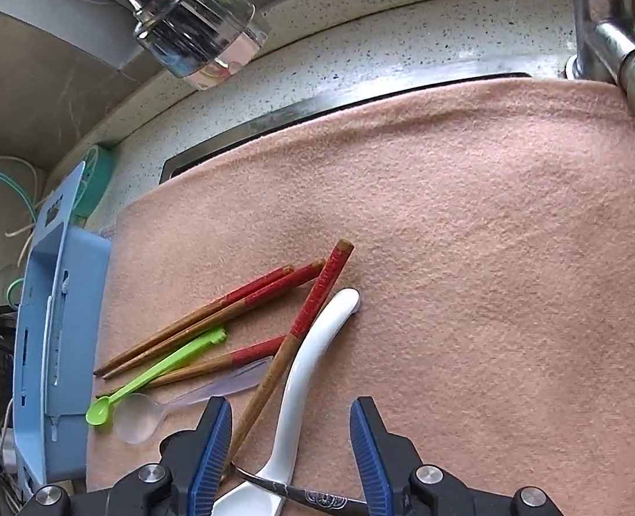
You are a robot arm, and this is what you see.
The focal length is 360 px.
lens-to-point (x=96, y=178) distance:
42.8 cm
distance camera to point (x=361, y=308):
15.2 cm
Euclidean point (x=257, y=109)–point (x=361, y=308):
22.9 cm
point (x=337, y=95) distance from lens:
25.5 cm
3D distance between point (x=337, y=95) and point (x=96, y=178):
36.6 cm
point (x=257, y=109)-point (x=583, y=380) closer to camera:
point (x=583, y=380)
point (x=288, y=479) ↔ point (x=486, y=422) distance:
9.3 cm
